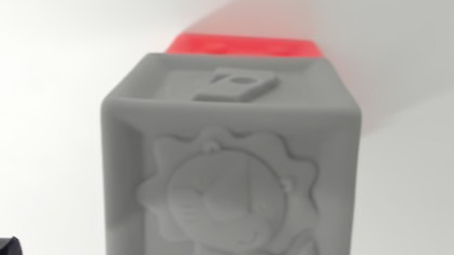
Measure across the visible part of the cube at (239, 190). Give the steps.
Physical size ≈ 5.4 cm
Endpoints: (106, 187), (354, 193)
Size in pixels = √((354 - 106)² + (193 - 187)²) = 248 px
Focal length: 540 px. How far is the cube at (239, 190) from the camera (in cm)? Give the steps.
Depth = focal length · physical size / size in pixels = 540 · 5.4 / 248 = 11.8 cm
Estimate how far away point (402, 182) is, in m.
0.234
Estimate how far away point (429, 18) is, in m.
0.214
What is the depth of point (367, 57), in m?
0.219
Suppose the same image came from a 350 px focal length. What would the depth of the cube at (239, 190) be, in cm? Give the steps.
Depth = focal length · physical size / size in pixels = 350 · 5.4 / 248 = 7.6 cm
